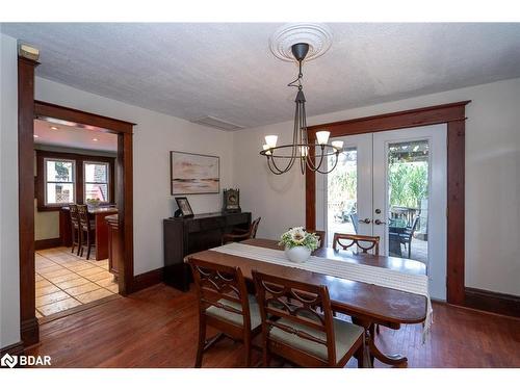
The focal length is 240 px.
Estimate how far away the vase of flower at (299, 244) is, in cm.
199.0
